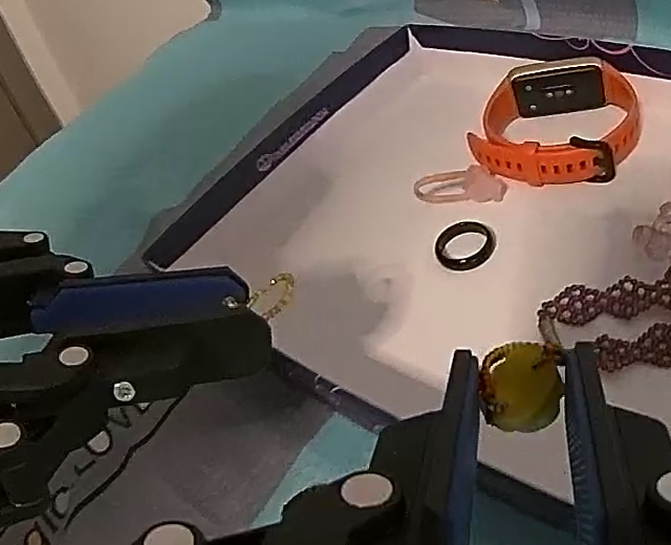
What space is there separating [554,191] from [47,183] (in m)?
0.359

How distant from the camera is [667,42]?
29.6 centimetres

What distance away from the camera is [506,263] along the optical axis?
0.222 metres

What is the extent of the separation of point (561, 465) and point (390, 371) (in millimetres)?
67

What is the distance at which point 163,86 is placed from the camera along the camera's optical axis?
0.479 m

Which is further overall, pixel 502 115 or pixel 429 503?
pixel 502 115

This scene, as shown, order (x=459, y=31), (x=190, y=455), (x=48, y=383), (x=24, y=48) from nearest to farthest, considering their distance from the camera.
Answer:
(x=48, y=383)
(x=190, y=455)
(x=459, y=31)
(x=24, y=48)

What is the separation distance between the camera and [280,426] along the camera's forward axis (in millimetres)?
218

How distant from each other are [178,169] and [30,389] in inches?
10.42

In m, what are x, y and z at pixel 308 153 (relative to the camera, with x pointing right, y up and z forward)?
(-0.013, 0.055, 0.300)

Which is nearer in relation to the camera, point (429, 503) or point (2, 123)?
point (429, 503)

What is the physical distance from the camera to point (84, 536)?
8.58 inches

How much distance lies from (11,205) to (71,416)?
1.219 feet

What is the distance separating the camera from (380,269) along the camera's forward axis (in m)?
0.246

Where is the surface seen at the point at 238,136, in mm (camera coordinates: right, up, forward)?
(-59, 77, 370)

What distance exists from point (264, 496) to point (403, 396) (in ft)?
0.186

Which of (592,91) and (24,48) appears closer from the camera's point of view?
(592,91)

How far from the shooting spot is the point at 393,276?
0.792 feet

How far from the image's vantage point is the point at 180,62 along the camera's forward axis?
1.644ft

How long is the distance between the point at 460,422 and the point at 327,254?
6.73 inches

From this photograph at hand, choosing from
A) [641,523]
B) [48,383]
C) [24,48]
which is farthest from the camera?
[24,48]

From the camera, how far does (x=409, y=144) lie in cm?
29.4

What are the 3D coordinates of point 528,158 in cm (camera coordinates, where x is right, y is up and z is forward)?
(7.3, 4.3, 23.3)
